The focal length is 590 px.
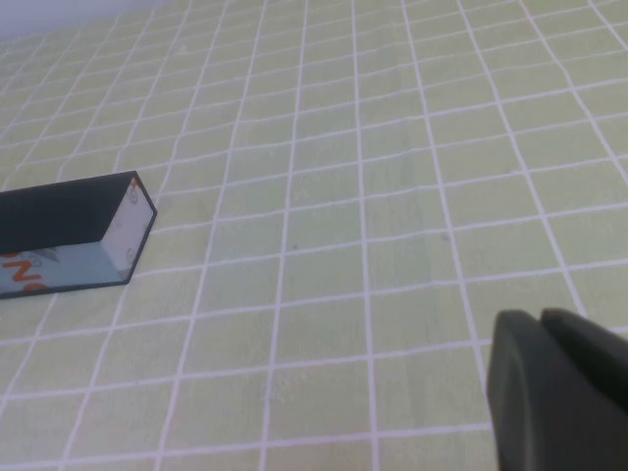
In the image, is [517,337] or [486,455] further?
[486,455]

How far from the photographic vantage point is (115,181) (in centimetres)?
37.3

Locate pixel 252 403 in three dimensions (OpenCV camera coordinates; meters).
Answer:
(-0.027, 0.072, 0.276)

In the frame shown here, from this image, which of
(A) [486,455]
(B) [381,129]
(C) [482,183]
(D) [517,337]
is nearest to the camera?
(D) [517,337]

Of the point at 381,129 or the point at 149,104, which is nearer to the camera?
the point at 381,129

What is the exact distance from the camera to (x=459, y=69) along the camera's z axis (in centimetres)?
44.3

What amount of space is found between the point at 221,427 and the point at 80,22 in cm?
64.3

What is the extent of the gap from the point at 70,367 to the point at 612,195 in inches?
11.86

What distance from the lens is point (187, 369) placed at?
30.0 centimetres

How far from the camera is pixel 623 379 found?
0.291 ft

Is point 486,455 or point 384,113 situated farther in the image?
point 384,113

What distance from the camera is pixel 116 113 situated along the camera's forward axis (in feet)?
1.733

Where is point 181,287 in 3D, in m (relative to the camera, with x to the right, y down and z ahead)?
(-0.076, 0.022, 0.344)

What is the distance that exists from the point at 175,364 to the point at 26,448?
7.8 cm

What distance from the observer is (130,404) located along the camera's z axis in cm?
29.3

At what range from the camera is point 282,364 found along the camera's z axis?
28.8 cm

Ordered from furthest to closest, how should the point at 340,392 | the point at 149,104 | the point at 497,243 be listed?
the point at 149,104
the point at 497,243
the point at 340,392

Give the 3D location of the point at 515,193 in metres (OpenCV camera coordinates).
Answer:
(0.114, -0.030, 0.334)

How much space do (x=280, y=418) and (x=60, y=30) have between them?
0.652m

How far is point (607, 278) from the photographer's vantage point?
0.917 feet

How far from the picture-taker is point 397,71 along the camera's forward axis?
46.3 cm

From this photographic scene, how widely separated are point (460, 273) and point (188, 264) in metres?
0.159

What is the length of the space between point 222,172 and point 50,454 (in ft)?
0.691
